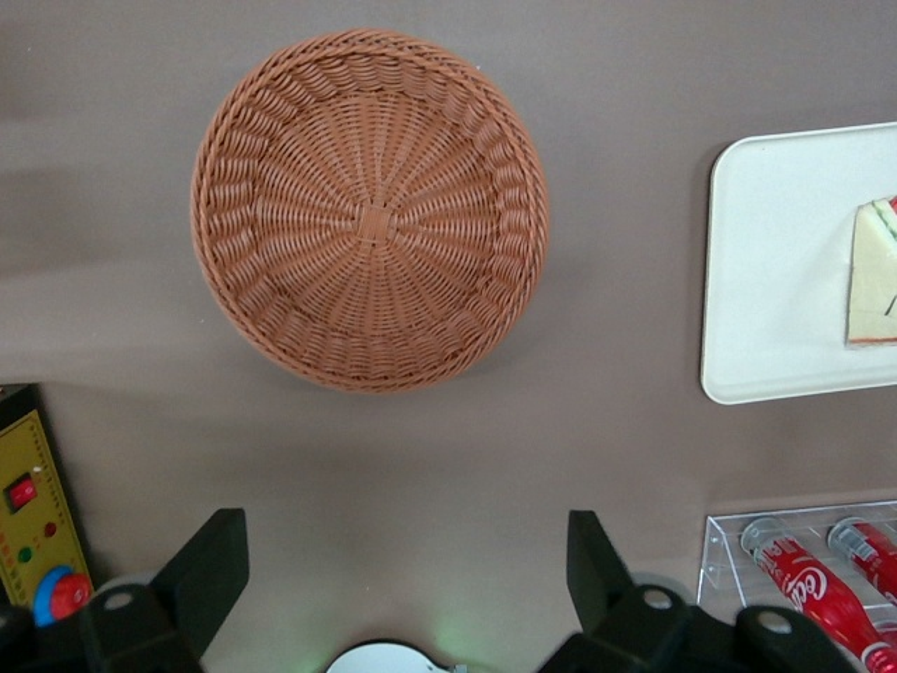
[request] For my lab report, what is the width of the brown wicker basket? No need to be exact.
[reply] 285 mm
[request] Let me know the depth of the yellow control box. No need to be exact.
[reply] 525 mm
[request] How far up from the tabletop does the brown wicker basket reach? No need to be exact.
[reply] 61 mm
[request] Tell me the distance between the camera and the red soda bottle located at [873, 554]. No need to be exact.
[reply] 576 mm
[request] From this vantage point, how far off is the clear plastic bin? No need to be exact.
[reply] 654 mm
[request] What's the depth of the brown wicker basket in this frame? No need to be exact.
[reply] 479 mm
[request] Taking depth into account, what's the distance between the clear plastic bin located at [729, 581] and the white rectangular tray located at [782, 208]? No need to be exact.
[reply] 440 mm
